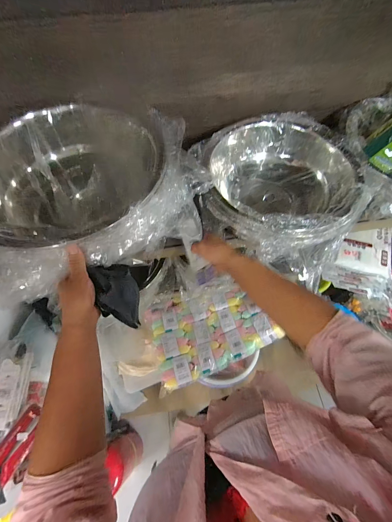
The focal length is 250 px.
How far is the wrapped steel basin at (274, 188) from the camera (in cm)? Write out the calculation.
Edge pixels: (205, 194), (367, 194)
Actual size ≈ 37.1 cm
Size in the image = 367 - 205 = 162 px
Depth = focal length × actual size / size in the image = 250 × 37.1 / 162 = 57.3 cm
